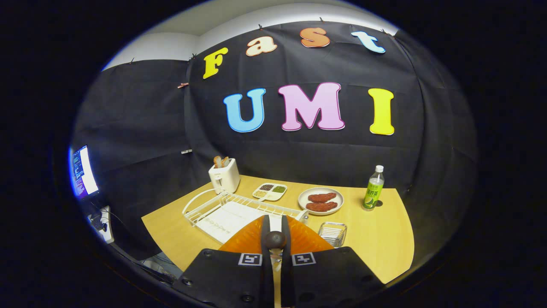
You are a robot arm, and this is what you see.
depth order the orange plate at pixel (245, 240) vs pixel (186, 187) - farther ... pixel (186, 187)
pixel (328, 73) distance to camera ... 58cm
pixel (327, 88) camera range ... 61cm
